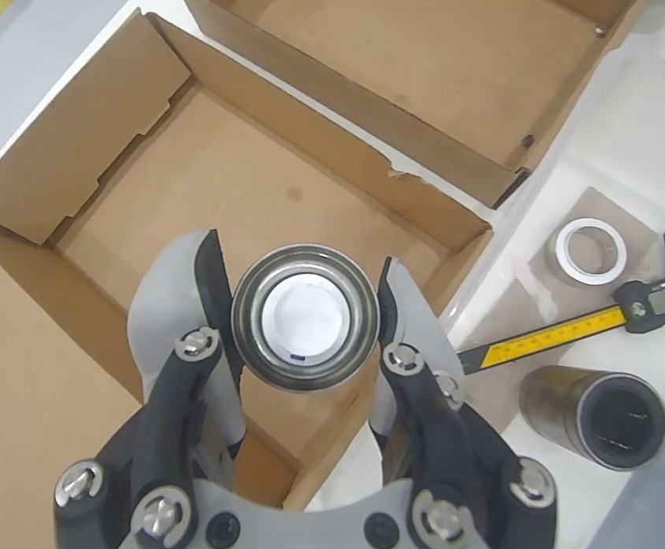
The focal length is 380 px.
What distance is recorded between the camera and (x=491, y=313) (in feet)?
0.950

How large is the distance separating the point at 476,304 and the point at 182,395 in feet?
0.829

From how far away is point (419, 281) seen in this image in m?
0.296

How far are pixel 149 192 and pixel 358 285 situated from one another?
27.4 cm

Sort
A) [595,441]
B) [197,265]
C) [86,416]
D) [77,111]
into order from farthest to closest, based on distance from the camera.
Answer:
[77,111], [86,416], [595,441], [197,265]

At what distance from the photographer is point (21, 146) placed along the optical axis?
0.258m

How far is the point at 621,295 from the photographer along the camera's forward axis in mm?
276

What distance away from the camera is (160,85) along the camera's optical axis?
0.309m

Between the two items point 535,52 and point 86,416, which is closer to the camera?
point 86,416

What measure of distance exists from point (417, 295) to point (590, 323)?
22.5cm

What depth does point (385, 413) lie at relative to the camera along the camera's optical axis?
0.093 metres

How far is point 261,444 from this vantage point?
274mm

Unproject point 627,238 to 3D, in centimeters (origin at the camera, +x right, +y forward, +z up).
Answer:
(22.3, 29.5, 2.8)

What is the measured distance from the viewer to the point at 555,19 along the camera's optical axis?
33.1 centimetres

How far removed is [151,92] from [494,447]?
352 mm

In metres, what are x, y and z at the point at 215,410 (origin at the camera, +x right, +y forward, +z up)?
(-0.029, 0.091, -0.033)

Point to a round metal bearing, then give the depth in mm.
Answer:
[304,324], 113 mm
